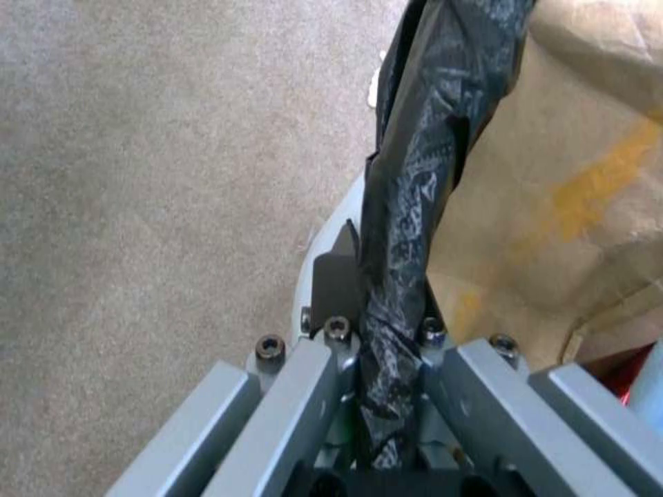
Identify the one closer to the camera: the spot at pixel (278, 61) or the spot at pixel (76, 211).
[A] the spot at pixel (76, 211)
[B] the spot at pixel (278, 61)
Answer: [A]
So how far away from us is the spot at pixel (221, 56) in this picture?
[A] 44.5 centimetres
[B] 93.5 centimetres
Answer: [A]
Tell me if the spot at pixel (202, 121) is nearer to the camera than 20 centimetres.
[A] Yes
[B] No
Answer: [B]
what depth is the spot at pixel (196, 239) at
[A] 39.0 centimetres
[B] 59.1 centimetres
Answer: [A]
